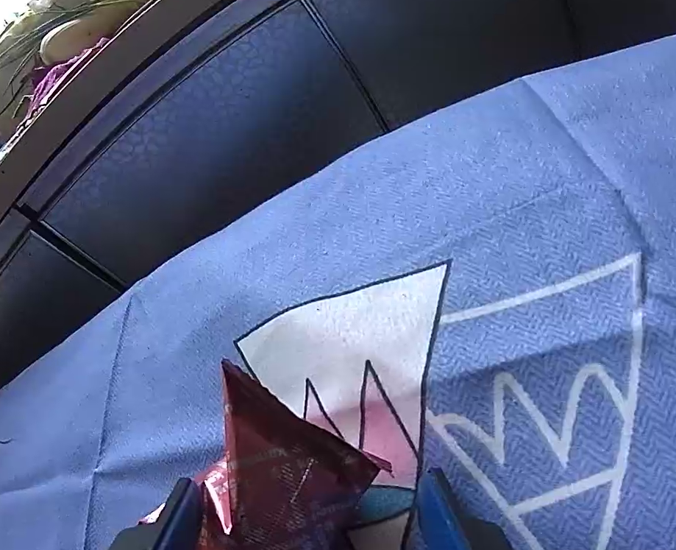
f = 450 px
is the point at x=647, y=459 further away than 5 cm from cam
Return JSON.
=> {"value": true}
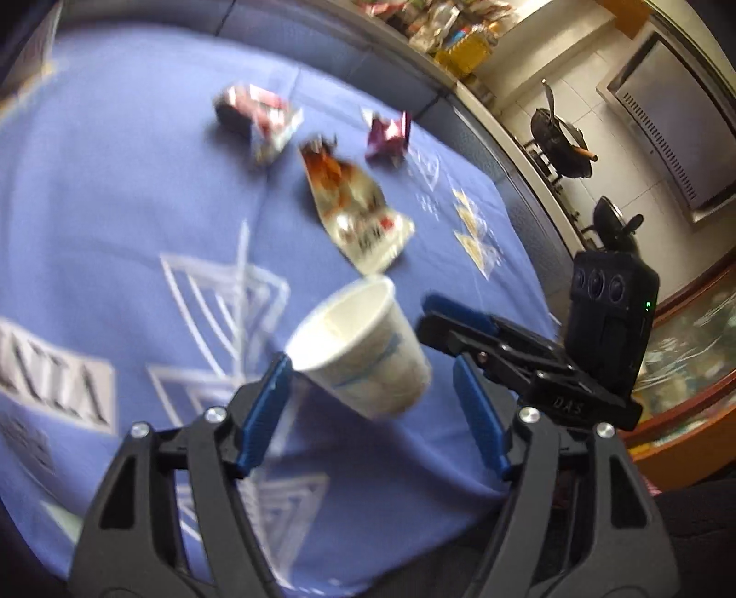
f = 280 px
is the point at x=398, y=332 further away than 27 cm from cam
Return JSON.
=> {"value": false}
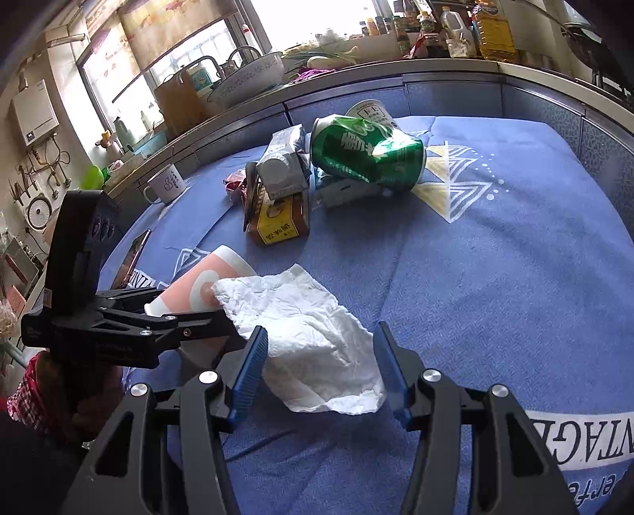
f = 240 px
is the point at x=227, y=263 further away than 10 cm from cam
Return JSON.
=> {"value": true}
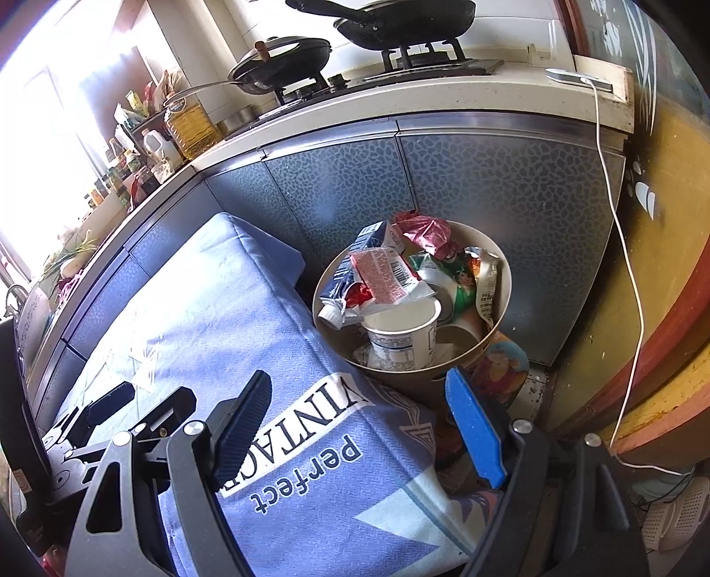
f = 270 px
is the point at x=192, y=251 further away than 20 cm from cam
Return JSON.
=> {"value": true}
